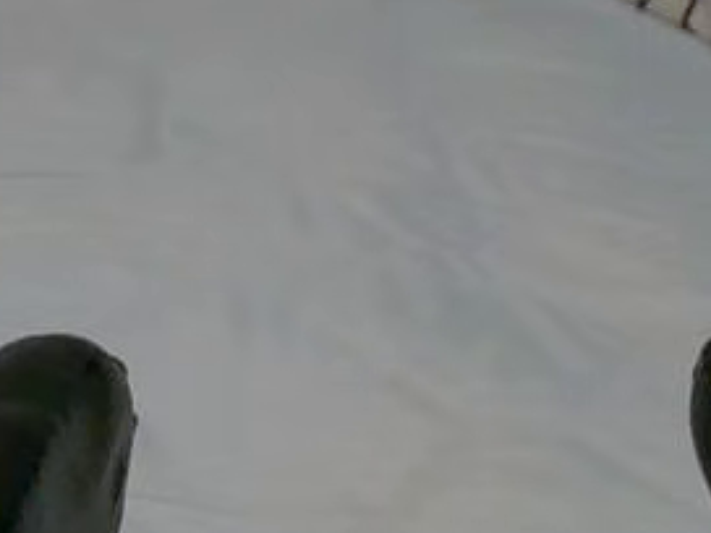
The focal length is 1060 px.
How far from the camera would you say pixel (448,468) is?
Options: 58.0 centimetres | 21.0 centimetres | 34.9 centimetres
34.9 centimetres
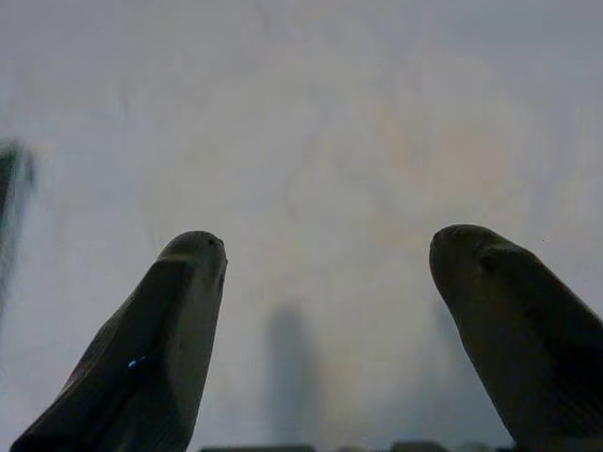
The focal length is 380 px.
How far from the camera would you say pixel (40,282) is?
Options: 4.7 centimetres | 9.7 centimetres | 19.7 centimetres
19.7 centimetres
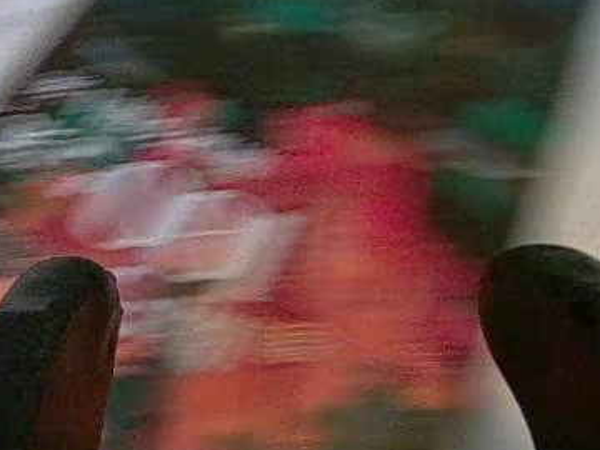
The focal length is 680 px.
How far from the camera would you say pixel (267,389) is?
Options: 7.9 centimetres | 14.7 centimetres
14.7 centimetres
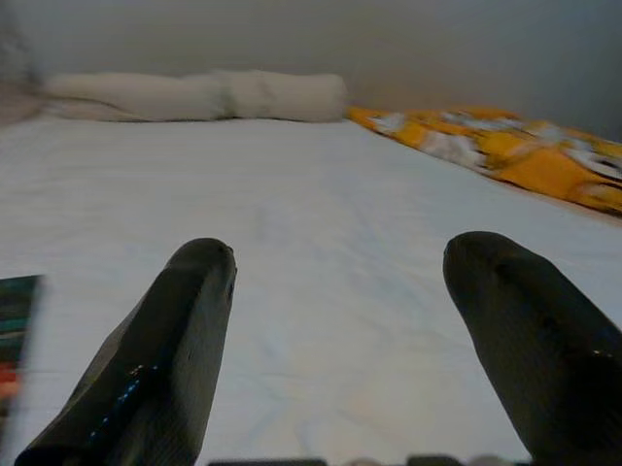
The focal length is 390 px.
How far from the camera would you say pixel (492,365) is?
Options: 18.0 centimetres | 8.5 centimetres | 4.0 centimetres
8.5 centimetres
